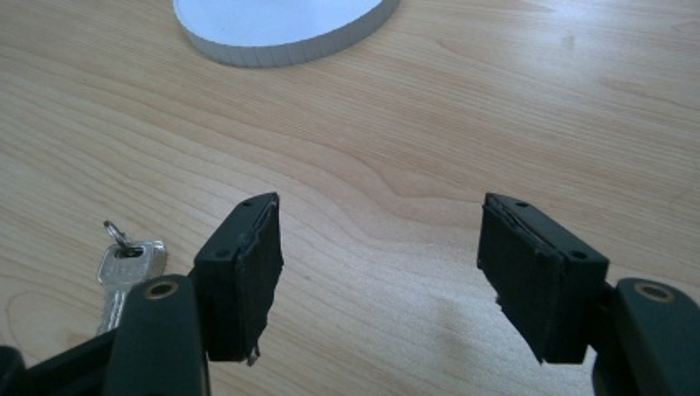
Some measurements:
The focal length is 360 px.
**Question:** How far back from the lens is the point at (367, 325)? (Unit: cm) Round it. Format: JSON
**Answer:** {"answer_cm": 14}

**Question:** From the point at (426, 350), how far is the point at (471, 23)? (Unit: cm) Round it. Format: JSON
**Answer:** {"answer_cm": 20}

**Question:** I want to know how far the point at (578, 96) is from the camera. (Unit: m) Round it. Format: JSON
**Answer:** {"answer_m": 0.19}

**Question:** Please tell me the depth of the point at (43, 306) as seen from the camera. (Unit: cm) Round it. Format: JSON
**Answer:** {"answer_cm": 17}

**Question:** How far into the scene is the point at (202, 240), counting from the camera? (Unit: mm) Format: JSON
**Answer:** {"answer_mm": 173}

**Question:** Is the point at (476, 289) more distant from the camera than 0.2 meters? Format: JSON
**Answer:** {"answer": false}

